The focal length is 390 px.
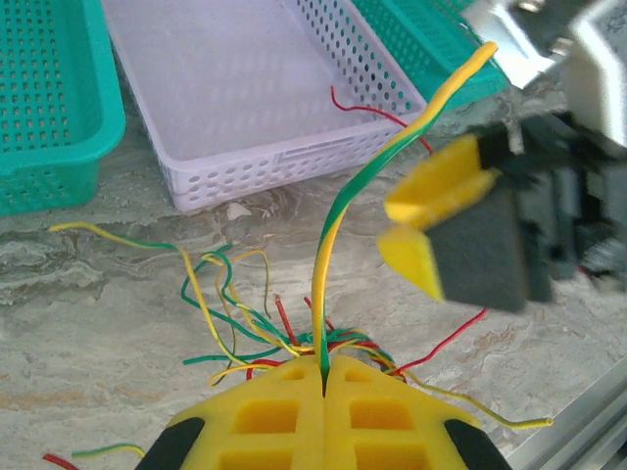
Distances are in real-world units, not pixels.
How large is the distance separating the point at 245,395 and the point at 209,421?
1.0cm

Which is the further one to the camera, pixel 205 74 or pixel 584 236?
pixel 205 74

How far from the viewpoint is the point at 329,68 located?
1.565 ft

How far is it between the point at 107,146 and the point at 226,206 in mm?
134

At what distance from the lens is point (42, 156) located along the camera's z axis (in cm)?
21.8

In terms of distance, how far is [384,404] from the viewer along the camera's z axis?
71 millimetres

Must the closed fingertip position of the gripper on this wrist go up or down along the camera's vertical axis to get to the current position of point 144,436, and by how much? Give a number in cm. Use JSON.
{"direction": "down", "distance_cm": 10.1}

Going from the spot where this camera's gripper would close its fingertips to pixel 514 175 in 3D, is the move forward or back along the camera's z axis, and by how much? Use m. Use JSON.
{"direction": "forward", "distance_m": 0.052}

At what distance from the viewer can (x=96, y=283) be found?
0.295 metres

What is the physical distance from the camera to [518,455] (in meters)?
0.320

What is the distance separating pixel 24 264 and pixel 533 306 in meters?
0.464

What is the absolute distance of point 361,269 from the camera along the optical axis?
0.364 metres

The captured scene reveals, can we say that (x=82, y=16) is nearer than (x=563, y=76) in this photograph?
No

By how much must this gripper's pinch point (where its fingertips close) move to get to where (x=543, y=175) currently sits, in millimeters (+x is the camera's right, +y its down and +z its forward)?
(80, -57, 45)

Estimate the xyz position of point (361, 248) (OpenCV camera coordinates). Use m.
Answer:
(0.042, 0.012, 0.375)

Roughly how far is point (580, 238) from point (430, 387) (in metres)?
0.226

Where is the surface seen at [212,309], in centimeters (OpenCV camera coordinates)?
(-8.5, 6.0, 30.9)

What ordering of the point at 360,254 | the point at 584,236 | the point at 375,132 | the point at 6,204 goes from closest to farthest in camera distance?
1. the point at 584,236
2. the point at 6,204
3. the point at 375,132
4. the point at 360,254

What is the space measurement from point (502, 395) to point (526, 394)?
27 millimetres

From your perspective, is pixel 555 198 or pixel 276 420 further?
pixel 555 198

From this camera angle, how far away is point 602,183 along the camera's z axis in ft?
0.428

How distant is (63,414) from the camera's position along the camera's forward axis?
0.251 meters

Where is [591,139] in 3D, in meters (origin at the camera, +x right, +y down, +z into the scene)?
(0.107, -0.038, 0.149)

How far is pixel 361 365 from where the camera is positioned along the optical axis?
8.5 cm

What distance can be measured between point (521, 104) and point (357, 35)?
302 millimetres

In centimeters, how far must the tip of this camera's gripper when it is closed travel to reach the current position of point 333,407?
2.6

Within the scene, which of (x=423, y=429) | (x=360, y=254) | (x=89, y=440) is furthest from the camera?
(x=360, y=254)
